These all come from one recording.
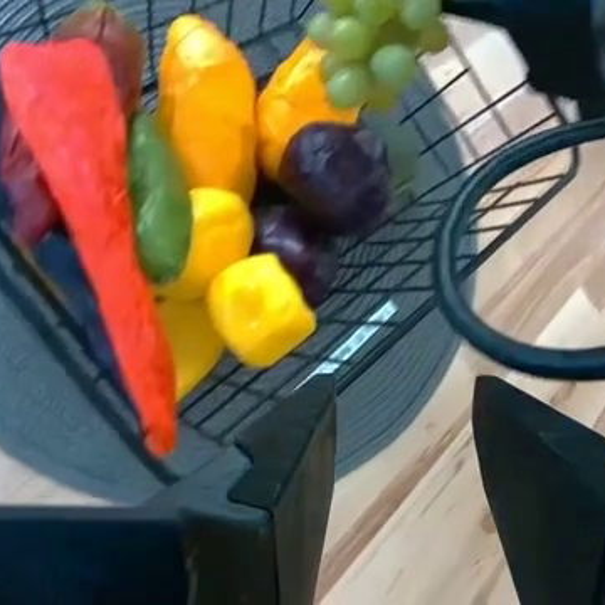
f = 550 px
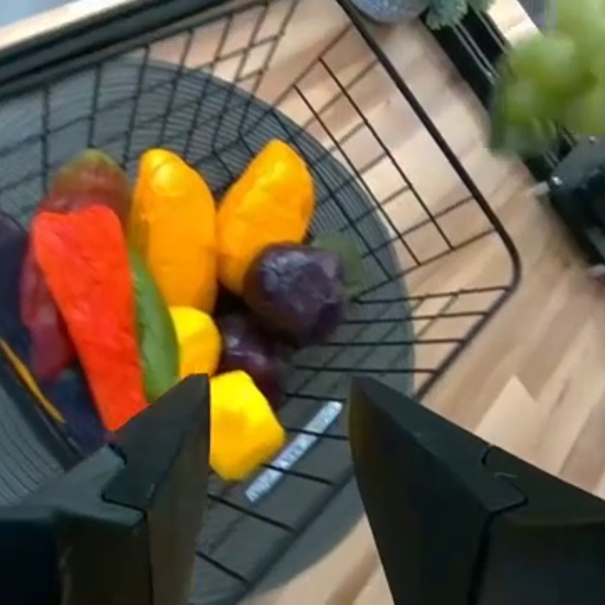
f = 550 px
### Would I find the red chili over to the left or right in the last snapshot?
left

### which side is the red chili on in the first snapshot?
left

